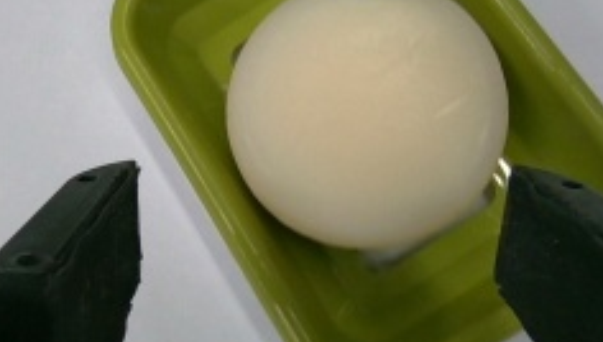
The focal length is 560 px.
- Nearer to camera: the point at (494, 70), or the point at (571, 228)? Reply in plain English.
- I'd say the point at (571, 228).
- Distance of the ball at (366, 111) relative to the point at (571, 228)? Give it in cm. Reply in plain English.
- About 5.6 cm.
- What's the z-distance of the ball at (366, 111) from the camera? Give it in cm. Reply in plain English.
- Around 12.5 cm.
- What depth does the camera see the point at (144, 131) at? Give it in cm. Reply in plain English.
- Around 17.6 cm.
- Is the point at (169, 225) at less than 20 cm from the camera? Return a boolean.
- true
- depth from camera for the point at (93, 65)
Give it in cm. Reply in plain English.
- About 18.0 cm from the camera.
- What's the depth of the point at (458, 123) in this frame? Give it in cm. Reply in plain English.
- About 12.4 cm.
